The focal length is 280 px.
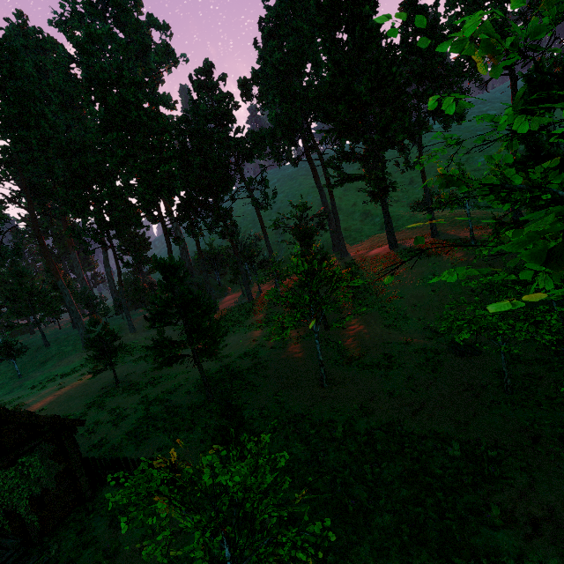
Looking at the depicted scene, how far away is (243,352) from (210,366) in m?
2.77

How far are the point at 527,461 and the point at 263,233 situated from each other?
34.2 metres

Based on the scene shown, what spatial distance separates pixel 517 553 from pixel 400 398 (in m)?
7.36

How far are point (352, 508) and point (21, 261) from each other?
91.5m

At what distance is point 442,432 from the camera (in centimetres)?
1152

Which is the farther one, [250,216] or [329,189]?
[250,216]

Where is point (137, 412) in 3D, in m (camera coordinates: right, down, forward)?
(-9.20, 8.35, 18.00)

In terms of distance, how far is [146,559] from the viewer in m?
4.21

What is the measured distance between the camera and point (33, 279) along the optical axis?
53562 mm

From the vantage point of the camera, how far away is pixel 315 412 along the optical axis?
14.0 metres

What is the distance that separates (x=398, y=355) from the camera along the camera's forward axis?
17.5 metres

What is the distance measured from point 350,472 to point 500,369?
987 cm

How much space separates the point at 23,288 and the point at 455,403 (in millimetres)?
47899

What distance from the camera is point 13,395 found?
28.2 m

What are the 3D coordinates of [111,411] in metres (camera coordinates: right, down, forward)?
(-11.57, 8.82, 19.14)

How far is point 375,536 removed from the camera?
26.5ft

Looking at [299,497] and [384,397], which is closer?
[299,497]

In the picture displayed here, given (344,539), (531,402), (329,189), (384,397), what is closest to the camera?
(344,539)

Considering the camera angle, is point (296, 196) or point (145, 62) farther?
point (296, 196)

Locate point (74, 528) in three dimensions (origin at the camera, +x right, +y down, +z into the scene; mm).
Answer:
(-8107, 9621, 11016)

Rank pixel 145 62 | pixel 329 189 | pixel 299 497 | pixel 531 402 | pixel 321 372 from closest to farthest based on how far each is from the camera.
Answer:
1. pixel 299 497
2. pixel 531 402
3. pixel 321 372
4. pixel 329 189
5. pixel 145 62

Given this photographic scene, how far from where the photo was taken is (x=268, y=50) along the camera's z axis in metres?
33.2

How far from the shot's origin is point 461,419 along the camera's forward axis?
1207 cm
